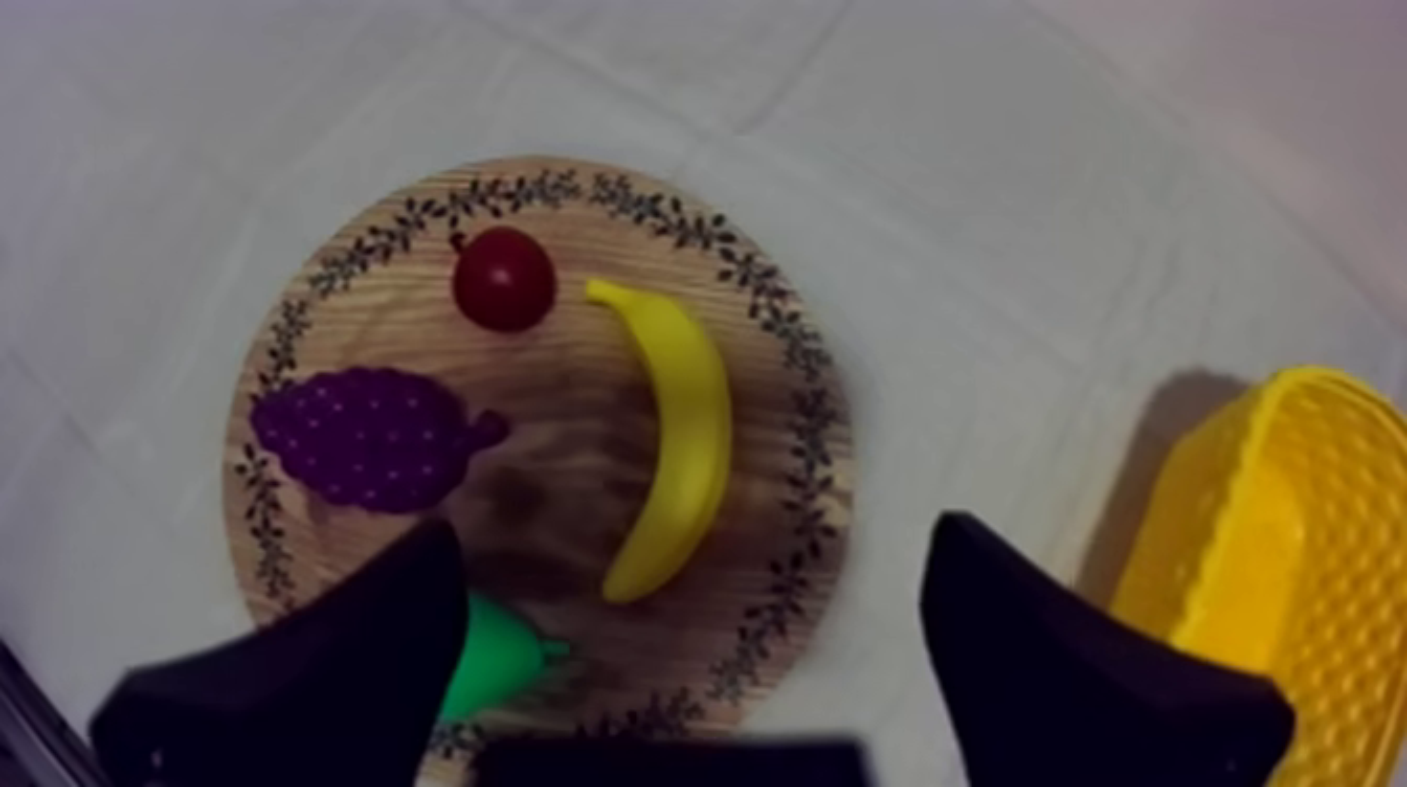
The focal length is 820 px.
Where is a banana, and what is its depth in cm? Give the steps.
Position in the image: (677, 346)
Opposite edges: (655, 294), (671, 576)
Size in the image = sqrt((671 - 655)^2 + (576 - 294)^2) = 282 px
Actual size: about 12.4 cm
Distance = focal length * actual size / size in the image = 820 * 12.4 / 282 = 36.1 cm
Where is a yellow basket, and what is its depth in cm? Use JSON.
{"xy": [1263, 587], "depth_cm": 38.5}
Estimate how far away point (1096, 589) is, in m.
0.381
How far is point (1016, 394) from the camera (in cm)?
39.7
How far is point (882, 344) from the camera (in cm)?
39.5
